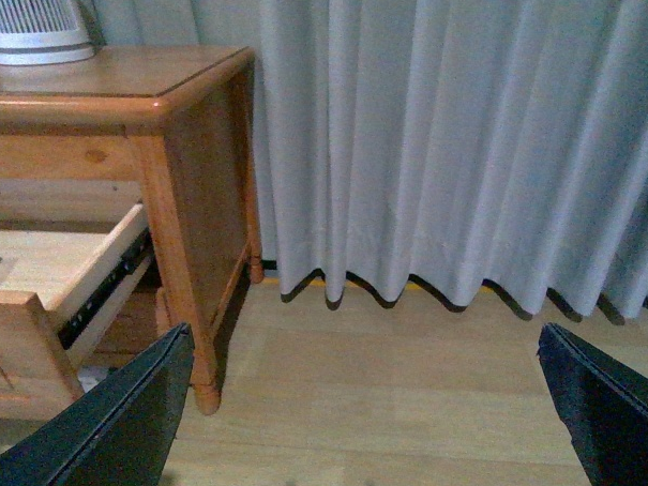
depth reading for the wooden floor located at 416,389 ... 29.6 inches
depth reading for the curtain located at 468,143 ... 29.9 inches
depth reading for the surface at 387,367 ... 31.4 inches
depth reading for the surface at 358,282 ... 40.7 inches
depth reading for the surface at 327,126 ... 30.5 inches
depth reading for the surface at 440,467 ... 24.7 inches
